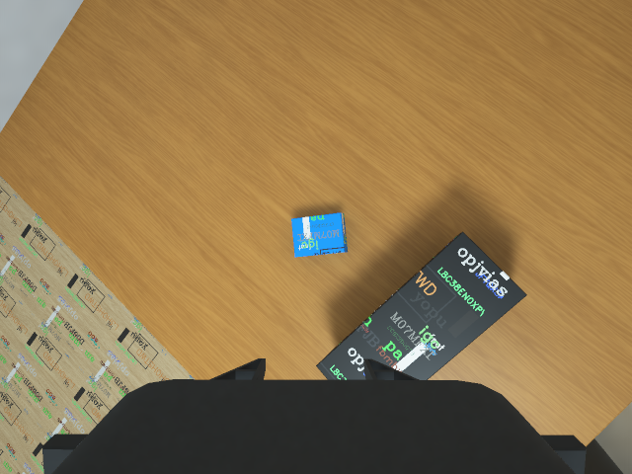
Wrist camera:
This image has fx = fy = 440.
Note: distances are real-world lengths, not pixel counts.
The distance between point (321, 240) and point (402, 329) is 15.4 cm.
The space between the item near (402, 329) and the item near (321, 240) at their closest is 7.5 cm.
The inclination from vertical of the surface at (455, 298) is 90 degrees.
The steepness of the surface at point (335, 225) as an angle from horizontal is 0 degrees.
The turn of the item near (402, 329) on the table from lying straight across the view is 43 degrees.
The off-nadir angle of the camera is 16 degrees.
